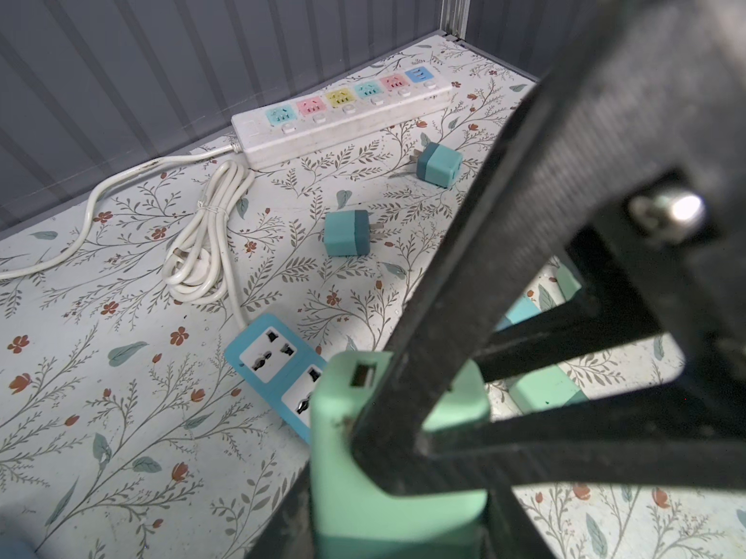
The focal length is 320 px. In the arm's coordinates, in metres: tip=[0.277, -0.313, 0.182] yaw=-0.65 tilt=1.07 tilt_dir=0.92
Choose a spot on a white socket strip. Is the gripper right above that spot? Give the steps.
White socket strip: at (345, 113)
Going straight down, the gripper lands at: (394, 474)
Error right in the picture ≈ -0.063 m
Error up in the picture ≈ 0.409 m
Picture right, in the arm's axes = (cos(yaw), sin(yaw)) = (cos(-0.65), sin(-0.65)) = (0.796, -0.605)
Picture up, in the arm's axes = (-sin(yaw), cos(yaw)) = (0.605, 0.796)
Move = error right × picture right + error up × picture up = -0.063 × (0.796, -0.605) + 0.409 × (0.605, 0.796) = (0.197, 0.364) m
Target = tip + move = (0.277, -0.313) + (0.197, 0.364) = (0.474, 0.051) m
Length of the move = √(0.197² + 0.364²) = 0.414 m
Lined up (within 0.02 m)? 0.414 ≥ 0.02, so no
